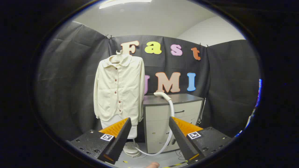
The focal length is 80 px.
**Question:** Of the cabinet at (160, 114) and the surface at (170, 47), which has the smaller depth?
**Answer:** cabinet at (160, 114)

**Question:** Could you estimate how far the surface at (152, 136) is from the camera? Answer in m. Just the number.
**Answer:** 0.53

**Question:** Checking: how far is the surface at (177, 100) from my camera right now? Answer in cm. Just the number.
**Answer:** 55

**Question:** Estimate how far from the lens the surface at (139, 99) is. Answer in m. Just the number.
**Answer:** 0.54

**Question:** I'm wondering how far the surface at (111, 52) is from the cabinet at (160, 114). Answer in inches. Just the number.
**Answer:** 42

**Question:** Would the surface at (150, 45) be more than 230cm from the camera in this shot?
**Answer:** no

